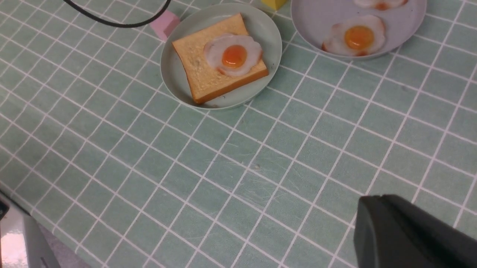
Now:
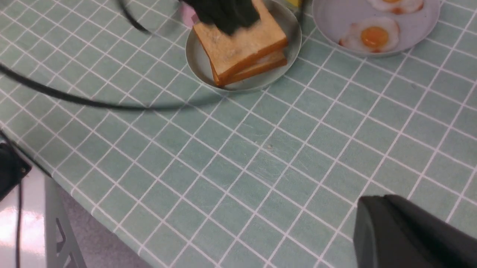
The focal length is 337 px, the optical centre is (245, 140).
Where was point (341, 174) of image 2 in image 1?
[334, 192]
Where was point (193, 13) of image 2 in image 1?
[165, 26]
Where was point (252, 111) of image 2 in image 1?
[235, 128]
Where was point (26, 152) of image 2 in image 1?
[3, 190]
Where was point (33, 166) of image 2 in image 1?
[11, 206]
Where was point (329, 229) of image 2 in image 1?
[326, 254]
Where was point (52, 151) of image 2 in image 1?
[29, 187]
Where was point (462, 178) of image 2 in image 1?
[462, 187]
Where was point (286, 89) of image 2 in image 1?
[270, 101]
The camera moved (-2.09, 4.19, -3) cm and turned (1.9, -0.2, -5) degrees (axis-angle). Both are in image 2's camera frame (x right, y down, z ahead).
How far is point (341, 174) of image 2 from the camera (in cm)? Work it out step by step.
Same point in image 1: (334, 192)
Lens distortion: small
Without the rotation = (334, 192) rotated by (-1.9, 0.2, 5) degrees = (330, 211)
Shift in y = 211 - 174 = 37 px
Pixels from centre = 211 - 140 = 71 px
Depth = (focal length × move down - pixels from centre × move ahead) / shift = (337 × 4.19 - 71 × (-3)) / 37 = (1412.03 - (-213)) / 37 = 1625.03 / 37 = 43.9 cm
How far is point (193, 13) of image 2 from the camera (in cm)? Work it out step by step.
Same point in image 1: (165, 26)
Lens distortion: small
Without the rotation = (165, 26) rotated by (-1.9, 0.2, 5) degrees = (177, 32)
Shift in y = 32 - 13 = 19 px
Pixels from centre = 32 - 140 = -108 px
Depth = (focal length × move down - pixels from centre × move ahead) / shift = (337 × 4.19 - (-108) × (-3)) / 19 = (1412.03 - 324) / 19 = 1088.03 / 19 = 57.3 cm
